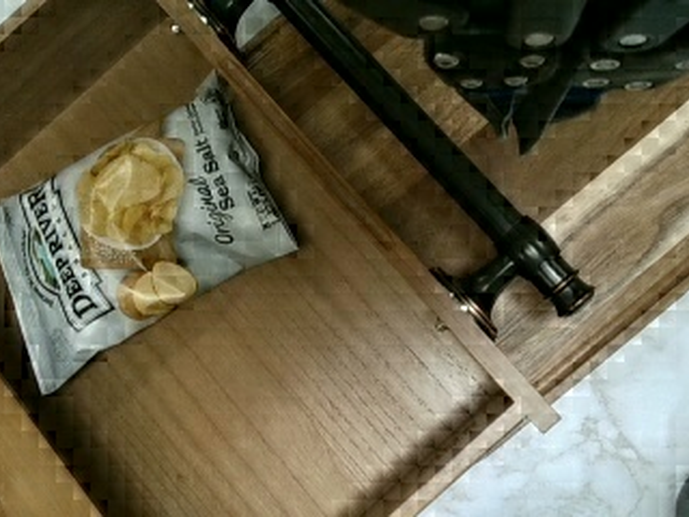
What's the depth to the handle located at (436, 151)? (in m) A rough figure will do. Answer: 0.37 m
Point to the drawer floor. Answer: (328, 356)
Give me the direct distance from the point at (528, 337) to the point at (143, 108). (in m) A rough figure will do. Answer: 0.30 m
